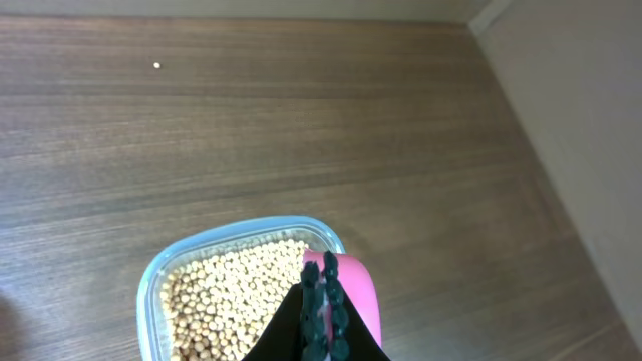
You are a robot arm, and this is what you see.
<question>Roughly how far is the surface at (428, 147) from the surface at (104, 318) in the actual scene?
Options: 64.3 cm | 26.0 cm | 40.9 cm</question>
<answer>40.9 cm</answer>
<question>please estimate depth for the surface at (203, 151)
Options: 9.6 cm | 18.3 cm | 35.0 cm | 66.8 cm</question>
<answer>35.0 cm</answer>
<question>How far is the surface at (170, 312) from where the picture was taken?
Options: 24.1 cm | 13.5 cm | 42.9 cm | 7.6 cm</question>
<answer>24.1 cm</answer>
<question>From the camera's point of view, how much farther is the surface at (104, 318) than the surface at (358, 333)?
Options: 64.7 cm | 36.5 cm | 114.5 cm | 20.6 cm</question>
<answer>20.6 cm</answer>
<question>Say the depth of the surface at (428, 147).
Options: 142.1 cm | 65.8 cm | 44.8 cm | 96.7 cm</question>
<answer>44.8 cm</answer>
